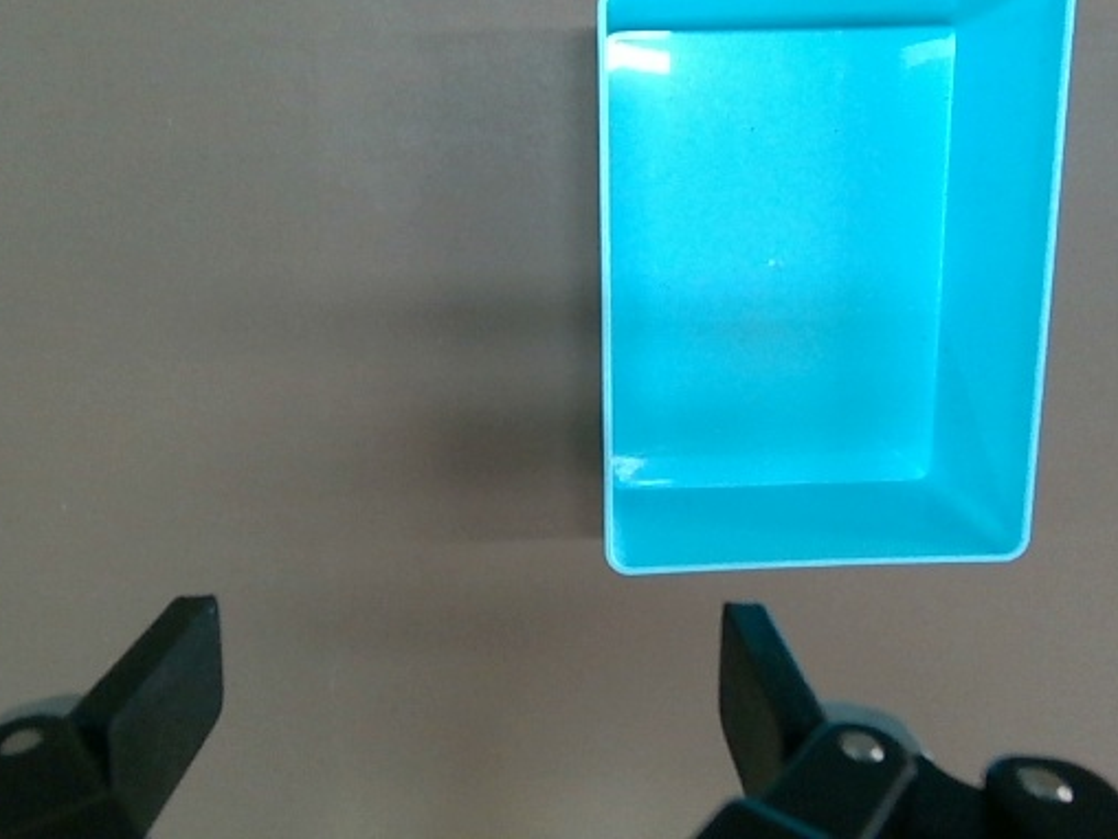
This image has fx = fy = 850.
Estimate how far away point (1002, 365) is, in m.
0.486
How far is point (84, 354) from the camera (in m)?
0.553
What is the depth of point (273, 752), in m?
0.602
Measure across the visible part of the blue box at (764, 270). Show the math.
Real size ≈ 25.1 cm
Edges: (602, 273), (1050, 267)
Size in the image = sqrt((1050 - 602)^2 + (273 - 267)^2) = 448 px
